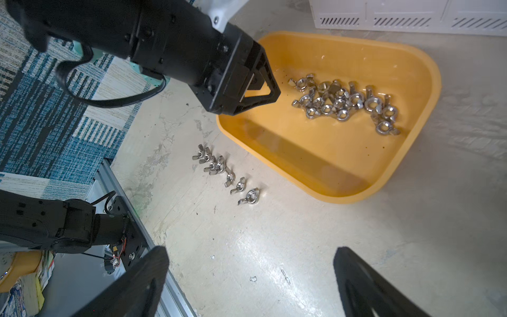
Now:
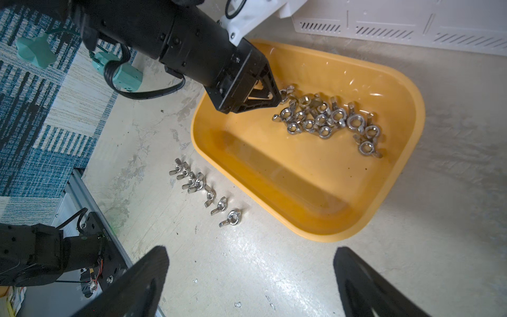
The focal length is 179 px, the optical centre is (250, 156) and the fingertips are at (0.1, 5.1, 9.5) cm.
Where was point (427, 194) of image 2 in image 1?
[446, 168]
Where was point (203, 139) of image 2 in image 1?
[228, 124]
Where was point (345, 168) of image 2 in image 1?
[363, 148]
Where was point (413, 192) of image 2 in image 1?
[431, 167]
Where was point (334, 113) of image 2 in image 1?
[352, 97]
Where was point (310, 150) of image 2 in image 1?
[328, 132]
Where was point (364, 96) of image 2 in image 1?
[381, 79]
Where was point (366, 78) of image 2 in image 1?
[380, 60]
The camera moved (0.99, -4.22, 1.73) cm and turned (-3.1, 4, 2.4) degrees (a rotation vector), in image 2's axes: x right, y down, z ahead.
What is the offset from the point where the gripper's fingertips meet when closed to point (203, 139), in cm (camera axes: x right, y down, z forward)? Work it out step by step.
In image 1: (228, 124)
Lens distortion: small
With the camera's turn undone = (228, 124) rotated by (3.1, -4, -2.4) degrees = (213, 115)
Shift in y = 115 - 139 = -24 px
Pixels from centre = 115 - 156 = -41 px
Depth = (focal length * move down - pixels from centre * move ahead) / shift = (179 * (-4.22) - (-41) * 1.73) / (-24) = (-755.38 - (-70.93)) / (-24) = -684.45 / (-24) = 28.5 cm
Right of the camera = (x - centre x) * depth / focal length = (203 - 250) * 28.5 / 179 = -7.5 cm
Down from the camera = (y - centre y) * depth / focal length = (139 - 156) * 28.5 / 179 = -2.7 cm
Offset = (right, down, depth) - fingertips = (-7.5, -2.7, 28.5) - (0.1, 5.1, 9.5) = (-7.6, -7.8, 19.0) cm
Between the fingers? no
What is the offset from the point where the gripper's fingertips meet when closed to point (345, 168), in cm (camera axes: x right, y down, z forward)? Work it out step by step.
In image 1: (363, 148)
Lens distortion: small
With the camera's turn undone = (363, 148) rotated by (3.1, -4, -2.4) degrees = (346, 134)
Shift in y = 134 - 168 = -34 px
Pixels from centre = 134 - 156 = -22 px
Depth = (focal length * move down - pixels from centre * move ahead) / shift = (179 * (-4.22) - (-22) * 1.73) / (-34) = (-755.38 - (-38.06)) / (-34) = -717.32 / (-34) = 21.1 cm
Right of the camera = (x - centre x) * depth / focal length = (345 - 250) * 21.1 / 179 = 11.2 cm
Down from the camera = (y - centre y) * depth / focal length = (168 - 156) * 21.1 / 179 = 1.4 cm
Offset = (right, down, depth) - fingertips = (11.2, 1.4, 21.1) - (0.1, 5.1, 9.5) = (11.1, -3.7, 11.6) cm
Between the fingers? no
